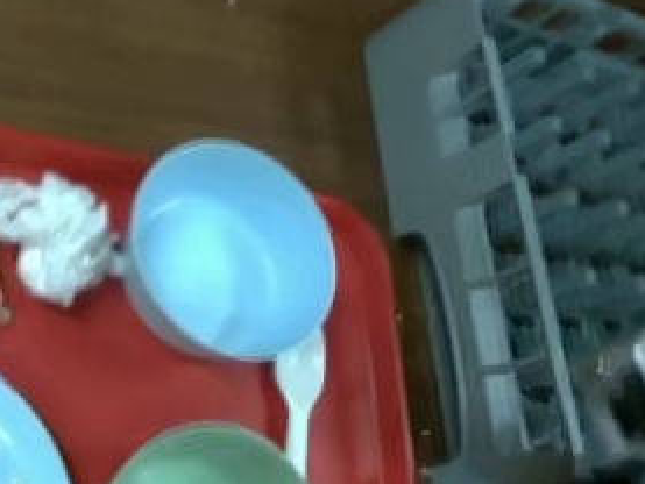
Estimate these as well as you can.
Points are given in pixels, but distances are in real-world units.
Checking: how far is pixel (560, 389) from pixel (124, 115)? around 0.287 m
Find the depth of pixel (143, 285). around 0.358 m
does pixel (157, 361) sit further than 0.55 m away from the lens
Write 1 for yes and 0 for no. 0
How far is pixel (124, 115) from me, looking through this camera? around 0.437 m
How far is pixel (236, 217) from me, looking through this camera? around 0.443 m
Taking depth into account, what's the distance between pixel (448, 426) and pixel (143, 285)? around 0.229 m
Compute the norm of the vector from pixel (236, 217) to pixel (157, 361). around 0.101 m
